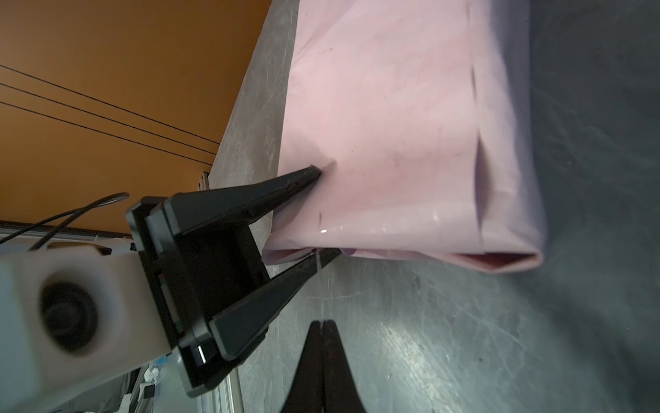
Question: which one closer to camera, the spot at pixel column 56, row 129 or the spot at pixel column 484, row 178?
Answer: the spot at pixel column 484, row 178

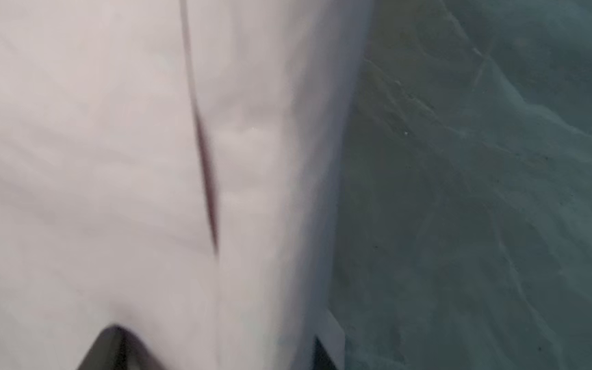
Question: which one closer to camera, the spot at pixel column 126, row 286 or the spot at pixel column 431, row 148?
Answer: the spot at pixel column 126, row 286

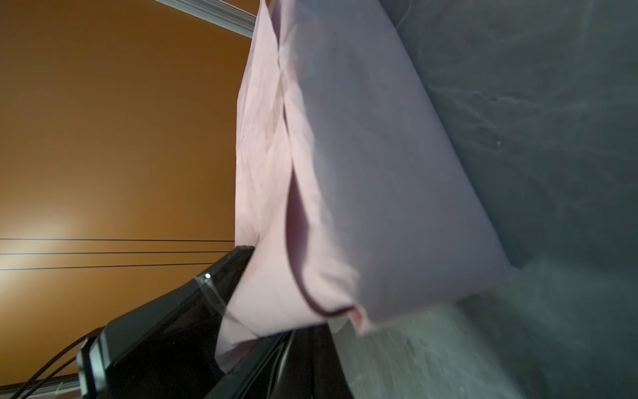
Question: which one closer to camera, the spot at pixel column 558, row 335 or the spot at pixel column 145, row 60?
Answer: the spot at pixel column 558, row 335

